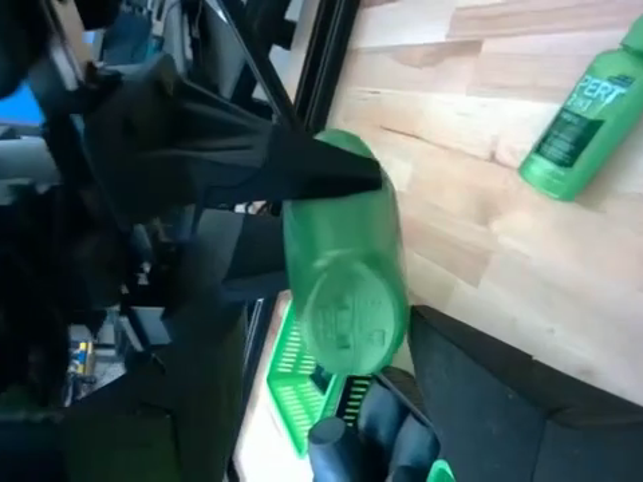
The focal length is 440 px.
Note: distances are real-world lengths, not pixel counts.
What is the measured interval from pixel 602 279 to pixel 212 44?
0.833 meters

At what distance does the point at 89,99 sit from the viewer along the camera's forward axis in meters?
0.116

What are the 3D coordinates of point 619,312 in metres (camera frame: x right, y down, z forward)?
(0.160, 0.039, 0.243)

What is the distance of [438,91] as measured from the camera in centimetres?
39.4

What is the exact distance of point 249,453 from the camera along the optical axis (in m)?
0.625

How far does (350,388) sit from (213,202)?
0.272m

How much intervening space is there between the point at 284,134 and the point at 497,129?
0.247m

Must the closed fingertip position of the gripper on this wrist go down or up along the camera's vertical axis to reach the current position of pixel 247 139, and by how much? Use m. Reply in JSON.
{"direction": "up", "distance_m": 0.051}

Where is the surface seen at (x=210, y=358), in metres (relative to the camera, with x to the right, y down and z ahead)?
(-0.019, 0.020, 0.073)

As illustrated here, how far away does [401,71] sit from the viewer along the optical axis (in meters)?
0.447

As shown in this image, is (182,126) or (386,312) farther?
(182,126)

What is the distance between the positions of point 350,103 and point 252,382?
41.5 cm

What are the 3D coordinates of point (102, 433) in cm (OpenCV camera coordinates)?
(-2.0, 1.8, 3.9)

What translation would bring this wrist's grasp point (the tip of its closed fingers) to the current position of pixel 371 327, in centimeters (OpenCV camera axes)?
(1.1, 0.2, 0.2)

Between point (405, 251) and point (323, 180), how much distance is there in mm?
287

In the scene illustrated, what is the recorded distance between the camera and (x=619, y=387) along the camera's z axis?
238mm

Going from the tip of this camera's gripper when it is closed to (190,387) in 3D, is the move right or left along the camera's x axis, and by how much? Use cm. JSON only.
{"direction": "left", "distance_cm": 2.1}

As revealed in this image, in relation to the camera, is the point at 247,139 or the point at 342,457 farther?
the point at 342,457

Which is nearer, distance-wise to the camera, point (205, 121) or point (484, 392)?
point (484, 392)

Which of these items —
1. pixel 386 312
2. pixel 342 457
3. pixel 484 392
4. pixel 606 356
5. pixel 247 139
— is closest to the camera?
pixel 484 392

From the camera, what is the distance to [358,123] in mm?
503

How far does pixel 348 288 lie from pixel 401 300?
0.044 feet

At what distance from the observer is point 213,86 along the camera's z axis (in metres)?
0.775

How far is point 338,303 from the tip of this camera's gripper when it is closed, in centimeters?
0.5

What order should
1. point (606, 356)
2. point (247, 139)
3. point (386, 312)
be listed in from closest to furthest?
point (386, 312) → point (247, 139) → point (606, 356)

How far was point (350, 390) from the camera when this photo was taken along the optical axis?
1.174 ft

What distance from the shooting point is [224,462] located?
0.084 metres
